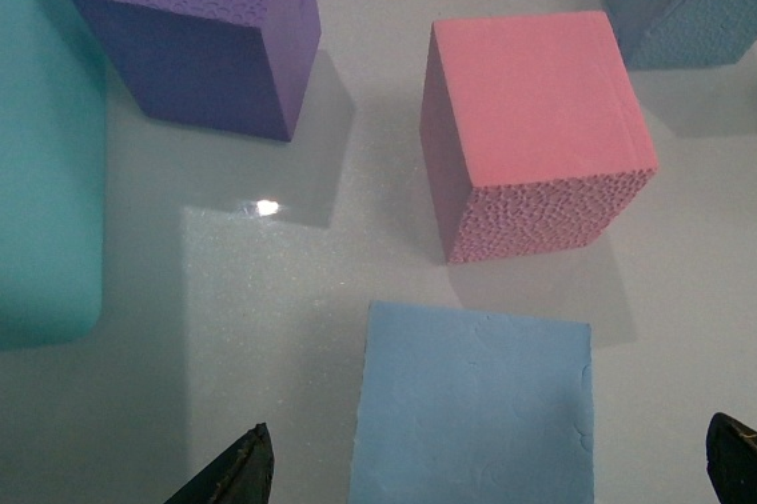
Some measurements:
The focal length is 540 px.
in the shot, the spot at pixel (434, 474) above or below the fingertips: below
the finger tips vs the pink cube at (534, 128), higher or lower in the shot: lower
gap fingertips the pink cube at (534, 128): 0.09 meters
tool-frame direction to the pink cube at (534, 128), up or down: up
